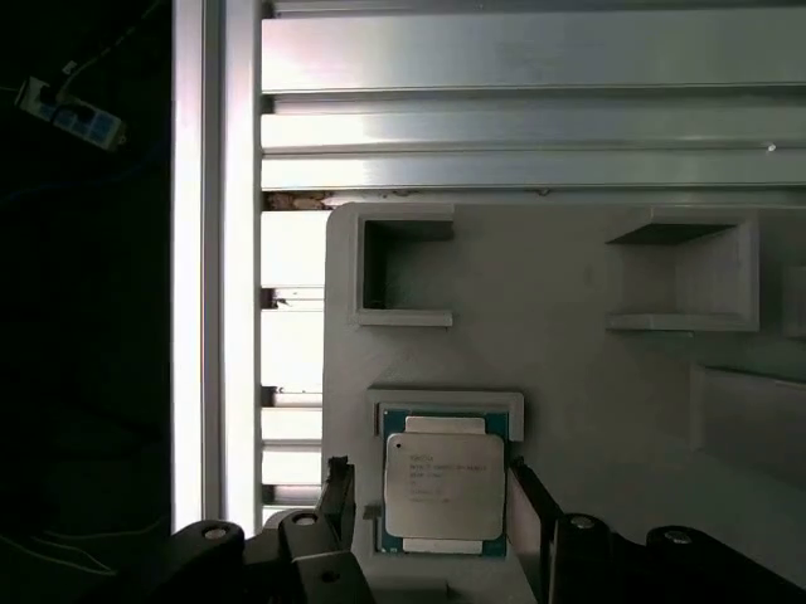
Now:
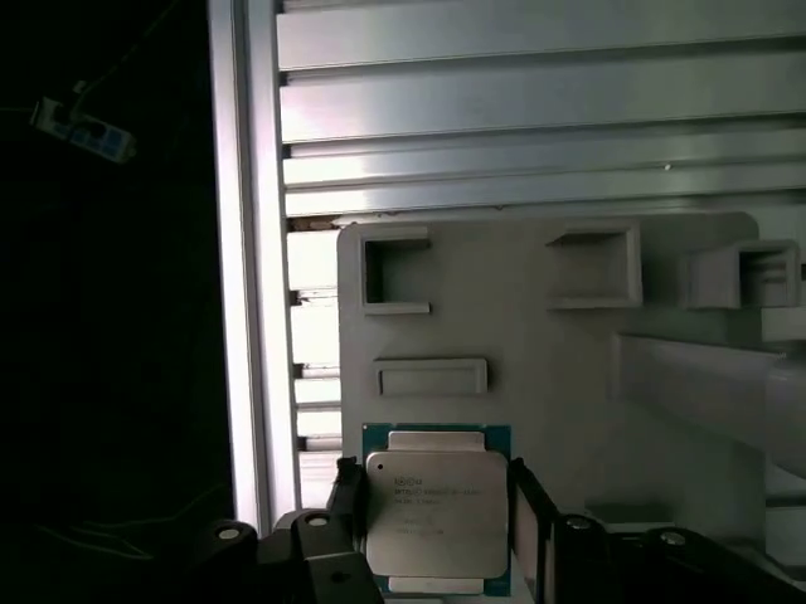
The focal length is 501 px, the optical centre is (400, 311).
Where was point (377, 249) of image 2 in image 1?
[380, 237]
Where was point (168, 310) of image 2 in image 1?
[149, 308]
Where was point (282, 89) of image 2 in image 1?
[265, 23]
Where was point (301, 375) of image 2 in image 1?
[271, 402]
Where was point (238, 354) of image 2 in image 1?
[188, 368]
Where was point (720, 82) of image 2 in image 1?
out of view
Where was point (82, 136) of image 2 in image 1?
[68, 119]
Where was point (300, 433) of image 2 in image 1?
[265, 480]
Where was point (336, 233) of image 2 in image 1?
[327, 214]
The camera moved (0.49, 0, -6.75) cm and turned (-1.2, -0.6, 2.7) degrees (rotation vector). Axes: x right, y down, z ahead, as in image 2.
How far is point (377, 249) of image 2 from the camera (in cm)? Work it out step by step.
Same point in image 1: (380, 237)
Lens distortion: small
Corrected for the turn = (380, 237) rotated by (1.2, 0.6, -2.7) degrees = (381, 227)
Parallax in y = 227 - 249 = -22 px
Pixels from centre = 227 - 311 = -84 px
Depth = (focal length × move down - pixels from centre × move ahead) / parallax = (501 × 0 - (-84) × (-6.75)) / (-22) = (0 - 567) / (-22) = -567 / (-22) = 25.8 cm
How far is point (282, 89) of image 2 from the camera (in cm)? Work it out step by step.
Same point in image 1: (265, 23)
Lens distortion: small
Corrected for the turn = (265, 23) rotated by (1.2, 0.6, -2.7) degrees = (255, 16)
Parallax in y = 16 - 89 = -73 px
Pixels from centre = 16 - 311 = -295 px
Depth = (focal length × move down - pixels from centre × move ahead) / parallax = (501 × 0 - (-295) × (-6.75)) / (-73) = (0 - 1991.25) / (-73) = -1991.25 / (-73) = 27.3 cm
